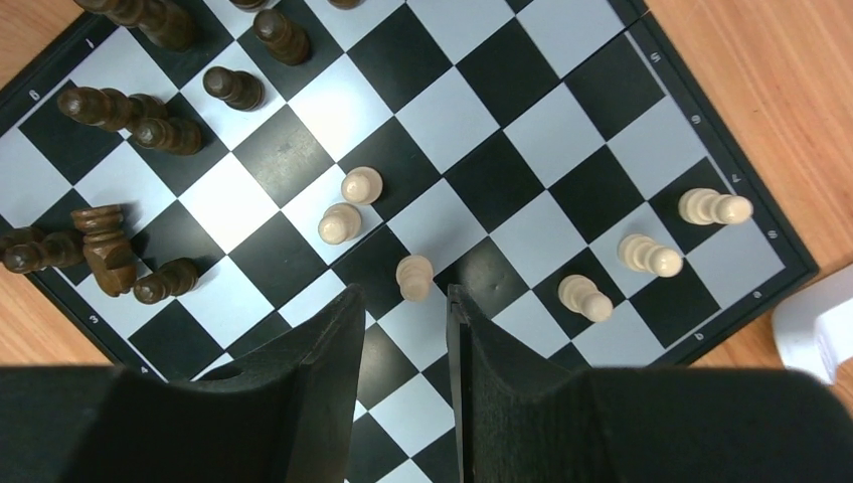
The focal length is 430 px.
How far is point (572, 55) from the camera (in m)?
0.177
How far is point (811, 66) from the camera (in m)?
0.195
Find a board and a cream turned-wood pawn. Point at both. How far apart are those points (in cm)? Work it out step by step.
Board: pixel (525, 113), depth ≈ 18.1 cm
Cream turned-wood pawn: pixel (647, 257), depth ≈ 17.3 cm
Gap in the image plane ≈ 7.6 cm
Depth gap = 18.1 − 17.3 = 0.8 cm
Distance = √(gap in the image plane² + depth gap²) = √(7.6² + 0.8²) = 7.6 cm
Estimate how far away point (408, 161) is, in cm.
18.3
